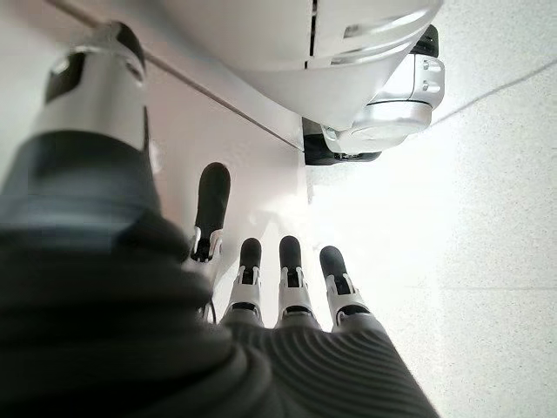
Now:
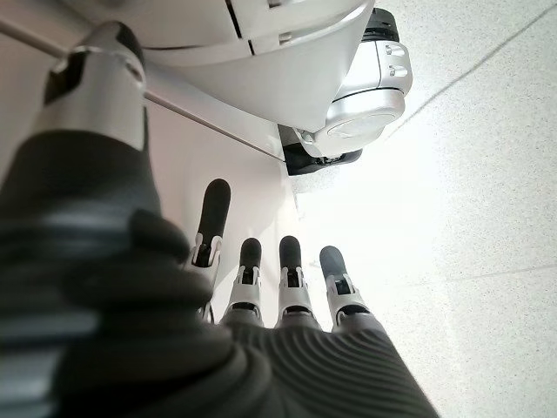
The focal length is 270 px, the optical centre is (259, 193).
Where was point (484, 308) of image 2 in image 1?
[475, 319]
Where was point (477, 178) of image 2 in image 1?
[492, 193]
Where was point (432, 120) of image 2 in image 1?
[457, 129]
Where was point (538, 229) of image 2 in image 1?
[543, 251]
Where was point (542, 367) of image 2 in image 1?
[522, 382]
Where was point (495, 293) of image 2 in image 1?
[489, 306]
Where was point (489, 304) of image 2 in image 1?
[481, 316]
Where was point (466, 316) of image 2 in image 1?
[456, 324]
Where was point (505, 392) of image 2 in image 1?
[482, 399]
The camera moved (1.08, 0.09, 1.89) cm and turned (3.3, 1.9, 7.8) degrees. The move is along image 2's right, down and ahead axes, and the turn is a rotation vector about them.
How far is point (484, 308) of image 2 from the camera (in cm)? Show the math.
Same point in image 1: (475, 319)
Lens distortion: too large to triangulate
Estimated depth ≈ 56.7 cm
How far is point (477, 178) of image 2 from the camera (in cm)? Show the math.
Same point in image 1: (492, 193)
Lens distortion: too large to triangulate
Estimated depth ≈ 58.1 cm
